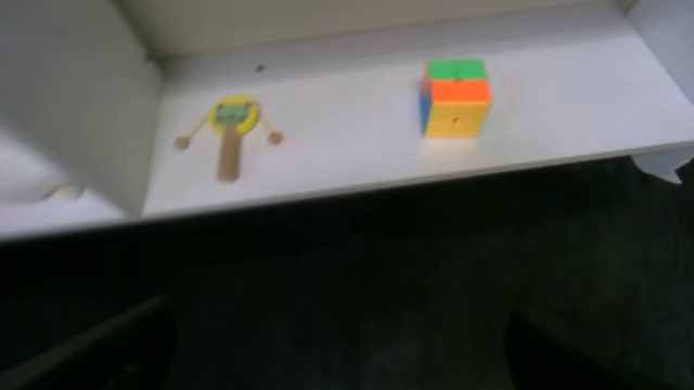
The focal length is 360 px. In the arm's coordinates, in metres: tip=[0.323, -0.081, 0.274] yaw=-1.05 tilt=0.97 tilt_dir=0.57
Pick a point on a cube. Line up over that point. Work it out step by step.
Cube: pixel (455, 98)
Spot straight below the gripper: (362, 357)
Error right in the picture ≈ 0.082 m
Error up in the picture ≈ 0.196 m
Picture right, in the arm's axes = (cos(yaw), sin(yaw)) = (cos(-1.05), sin(-1.05)) = (0.498, -0.867)
Picture up, in the arm's axes = (-sin(yaw), cos(yaw)) = (0.867, 0.498)
Move = error right · picture right + error up · picture up = 0.082 · (0.498, -0.867) + 0.196 · (0.867, 0.498) = (0.211, 0.027) m
Target = tip + move = (0.323, -0.081) + (0.211, 0.027) = (0.534, -0.054) m
Length of the move = √(0.211² + 0.027²) = 0.213 m
Lined up before the move (within 0.02 m)? 0.213 ≥ 0.02, so no
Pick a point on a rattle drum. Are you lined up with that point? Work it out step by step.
Rattle drum: pixel (231, 137)
Spot straight below the gripper: (362, 357)
Error right in the picture ≈ -0.127 m
Error up in the picture ≈ 0.189 m
Picture right, in the arm's axes = (cos(yaw), sin(yaw)) = (cos(-1.05), sin(-1.05)) = (0.498, -0.867)
Picture up, in the arm's axes = (-sin(yaw), cos(yaw)) = (0.867, 0.498)
Move = error right · picture right + error up · picture up = -0.127 · (0.498, -0.867) + 0.189 · (0.867, 0.498) = (0.101, 0.204) m
Target = tip + move = (0.323, -0.081) + (0.101, 0.204) = (0.424, 0.123) m
Length of the move = √(0.101² + 0.204²) = 0.228 m
Lined up (within 0.02 m)? 0.228 ≥ 0.02, so no
